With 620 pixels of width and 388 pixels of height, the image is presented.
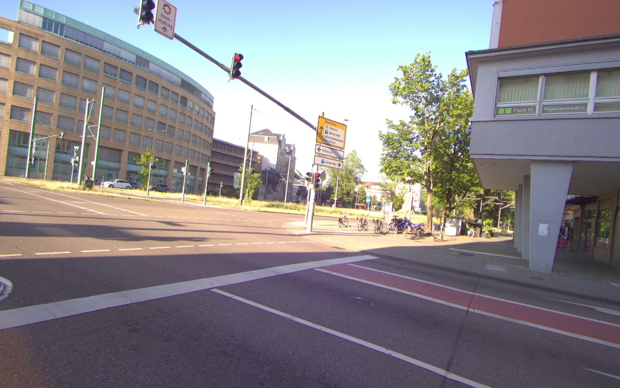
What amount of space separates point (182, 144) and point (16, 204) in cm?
6494

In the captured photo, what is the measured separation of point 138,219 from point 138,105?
2304 inches

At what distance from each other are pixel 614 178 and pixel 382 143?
15.8m

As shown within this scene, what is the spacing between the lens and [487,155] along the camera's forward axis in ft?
42.2

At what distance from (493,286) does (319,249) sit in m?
5.50

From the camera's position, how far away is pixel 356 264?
9.43 m

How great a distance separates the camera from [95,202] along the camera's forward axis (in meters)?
17.1

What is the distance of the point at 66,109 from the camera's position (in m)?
52.0

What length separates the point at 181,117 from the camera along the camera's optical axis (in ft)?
235

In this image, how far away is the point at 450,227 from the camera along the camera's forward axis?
32688 millimetres

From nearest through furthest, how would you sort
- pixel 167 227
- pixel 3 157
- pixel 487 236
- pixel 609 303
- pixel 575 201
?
pixel 609 303 < pixel 167 227 < pixel 575 201 < pixel 487 236 < pixel 3 157

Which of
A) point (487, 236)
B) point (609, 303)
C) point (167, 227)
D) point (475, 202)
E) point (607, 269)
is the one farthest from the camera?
point (475, 202)

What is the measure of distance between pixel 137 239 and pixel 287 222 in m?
14.1

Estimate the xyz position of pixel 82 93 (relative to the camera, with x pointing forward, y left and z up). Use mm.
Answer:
(53613, 38445, 17636)

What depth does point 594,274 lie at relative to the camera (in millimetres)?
12476

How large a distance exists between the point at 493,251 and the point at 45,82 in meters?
64.6

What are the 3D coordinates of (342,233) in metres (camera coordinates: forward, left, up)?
(18.97, -1.88, -1.79)

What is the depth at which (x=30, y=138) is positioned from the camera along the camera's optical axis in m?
46.1

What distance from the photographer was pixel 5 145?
1873 inches

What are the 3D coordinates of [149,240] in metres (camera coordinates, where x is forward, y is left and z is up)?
(8.52, 4.33, -0.96)

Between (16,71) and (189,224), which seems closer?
(189,224)

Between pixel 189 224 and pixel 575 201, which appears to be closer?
pixel 189 224

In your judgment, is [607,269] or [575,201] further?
[575,201]
